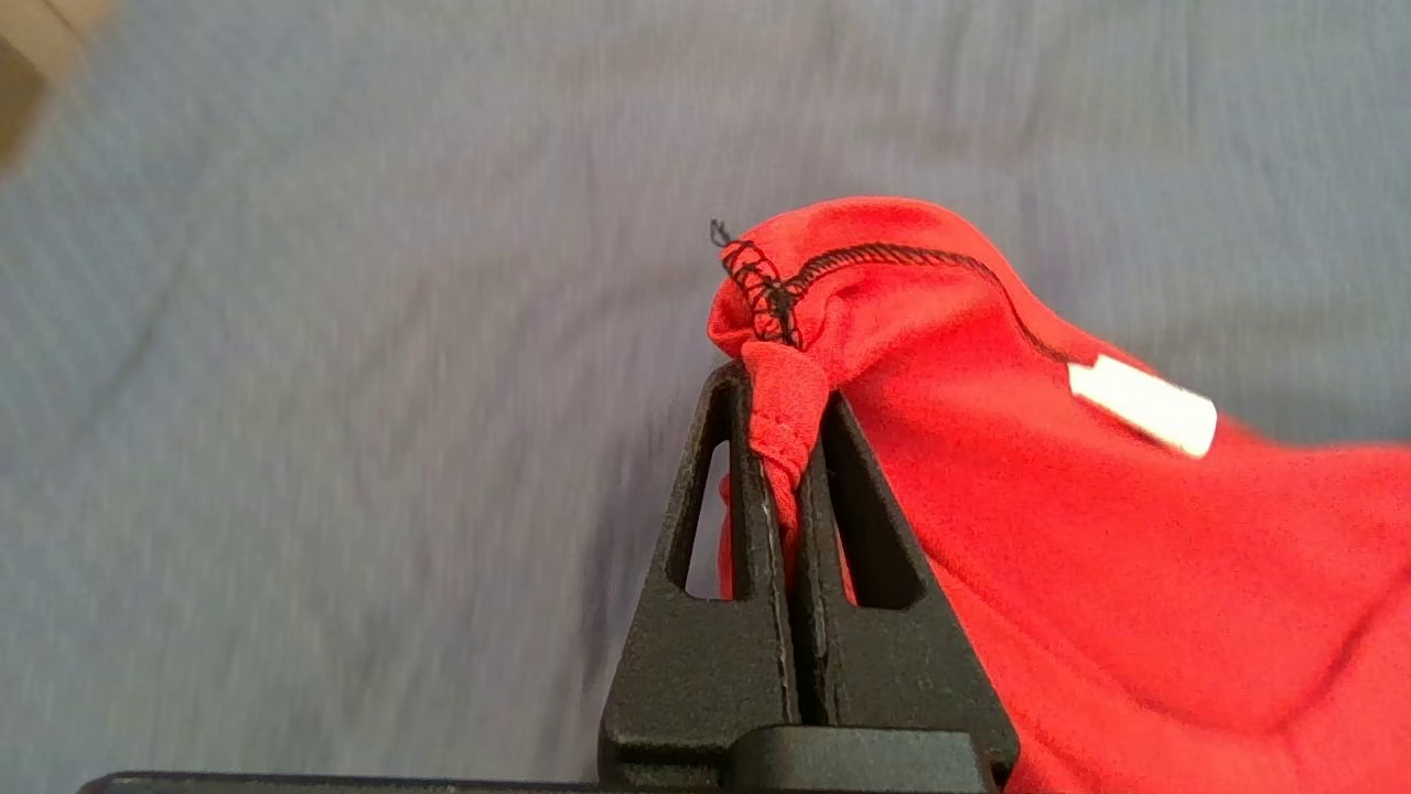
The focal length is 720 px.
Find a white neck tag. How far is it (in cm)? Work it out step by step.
Location: (1141, 406)
Endpoints: (1068, 369), (1214, 434)
Apparent size = sqrt((1214 - 1068)^2 + (434 - 369)^2) = 160 px
Physical size: about 3.3 cm
Depth = focal length * physical size / apparent size = 720 * 3.3 / 160 = 14.8 cm
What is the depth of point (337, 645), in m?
0.142
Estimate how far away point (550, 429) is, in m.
0.163
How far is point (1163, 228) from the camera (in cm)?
20.0
